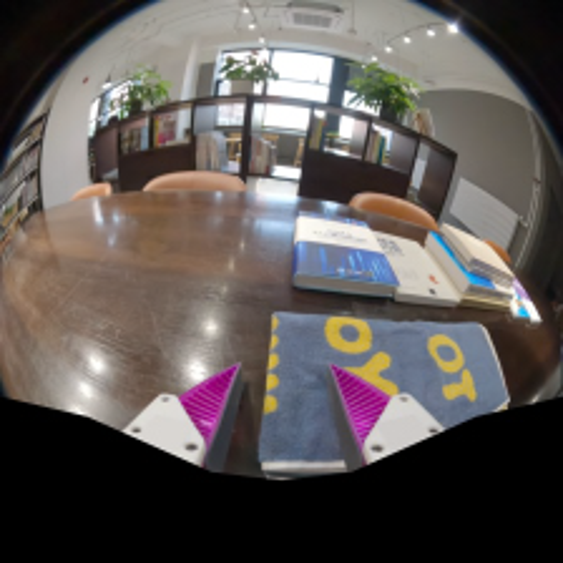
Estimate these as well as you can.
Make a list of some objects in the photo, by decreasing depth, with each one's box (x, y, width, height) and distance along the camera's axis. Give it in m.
- orange chair: [349, 194, 91, 37]; 0.667 m
- orange chair: [143, 171, 103, 20]; 0.646 m
- cream book: [374, 231, 86, 76]; 0.324 m
- blue and white book: [294, 216, 106, 81]; 0.322 m

